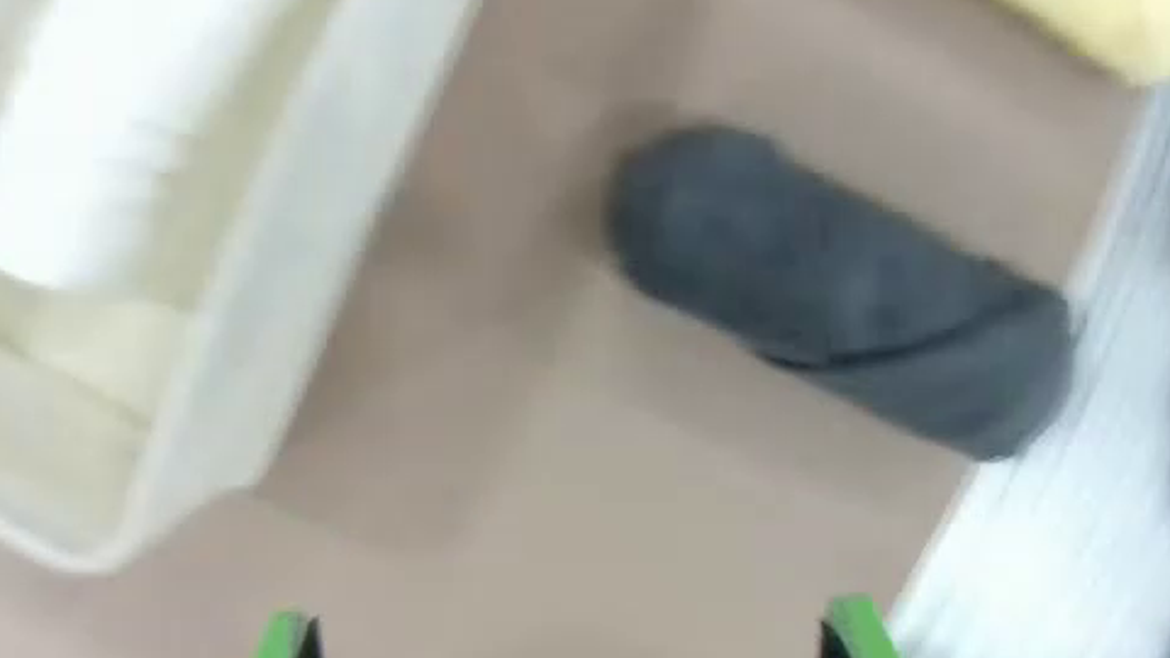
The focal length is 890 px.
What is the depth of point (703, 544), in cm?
40.2
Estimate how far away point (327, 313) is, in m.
0.364
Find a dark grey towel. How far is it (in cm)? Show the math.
Position in the image: (844, 293)
Endpoints: (795, 371), (880, 209)
Size in pixels = √((880 - 795)² + (371 - 209)²) = 183 px
True size ≈ 7.1 cm
Depth = focal length · true size / size in pixels = 890 · 7.1 / 183 = 34.5 cm
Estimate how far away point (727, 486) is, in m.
0.399
